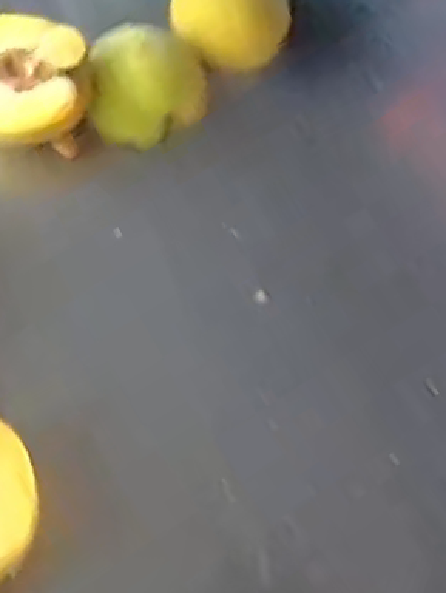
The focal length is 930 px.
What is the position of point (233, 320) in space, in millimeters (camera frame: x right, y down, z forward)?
(4, 9, 366)

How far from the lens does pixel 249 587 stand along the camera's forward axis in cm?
33.4

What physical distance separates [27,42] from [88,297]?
4.25 inches

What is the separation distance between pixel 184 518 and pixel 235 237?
11.0 cm

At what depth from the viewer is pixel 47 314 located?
36.6 cm

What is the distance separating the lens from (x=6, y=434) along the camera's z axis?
1.030 feet

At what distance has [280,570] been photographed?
337 mm

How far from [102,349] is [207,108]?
0.367 ft

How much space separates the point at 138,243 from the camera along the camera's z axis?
376mm

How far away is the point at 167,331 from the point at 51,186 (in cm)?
7.8

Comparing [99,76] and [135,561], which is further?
[99,76]

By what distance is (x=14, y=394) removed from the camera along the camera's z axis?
1.156 feet

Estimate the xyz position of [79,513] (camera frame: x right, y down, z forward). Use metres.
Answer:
(-0.053, 0.079, 0.342)

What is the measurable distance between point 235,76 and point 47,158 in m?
0.09

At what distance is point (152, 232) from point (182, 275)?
0.074 feet

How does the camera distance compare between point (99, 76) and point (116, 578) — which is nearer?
point (116, 578)

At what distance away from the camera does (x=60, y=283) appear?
37.0 centimetres

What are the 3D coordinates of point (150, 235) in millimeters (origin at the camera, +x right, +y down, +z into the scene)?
(-30, -25, 377)

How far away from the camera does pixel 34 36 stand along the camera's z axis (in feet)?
1.21

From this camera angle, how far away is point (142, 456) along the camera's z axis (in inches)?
13.90
